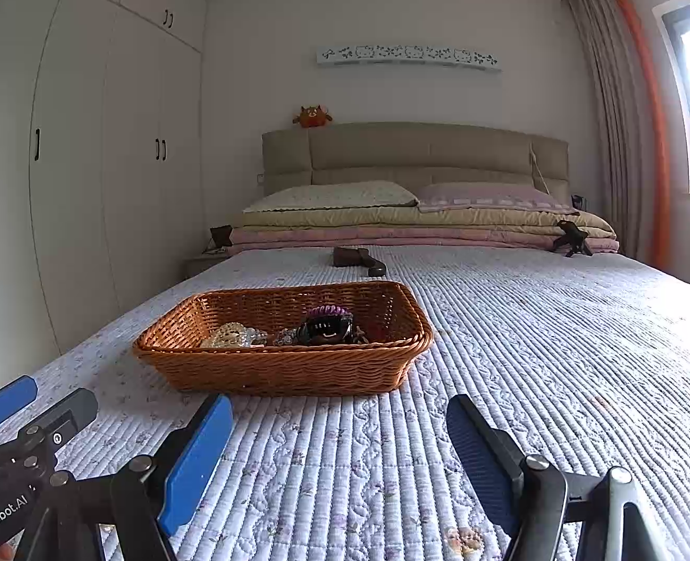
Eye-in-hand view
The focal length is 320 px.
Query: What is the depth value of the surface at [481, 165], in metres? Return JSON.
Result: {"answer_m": 1.65}
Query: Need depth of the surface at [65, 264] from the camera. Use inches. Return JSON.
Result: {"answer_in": 36}
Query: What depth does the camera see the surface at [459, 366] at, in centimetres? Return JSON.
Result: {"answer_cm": 32}
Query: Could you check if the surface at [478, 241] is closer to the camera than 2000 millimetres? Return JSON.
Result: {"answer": true}
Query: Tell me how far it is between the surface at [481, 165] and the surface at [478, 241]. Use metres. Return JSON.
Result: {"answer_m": 0.76}
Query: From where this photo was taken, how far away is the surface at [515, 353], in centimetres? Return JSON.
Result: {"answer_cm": 34}
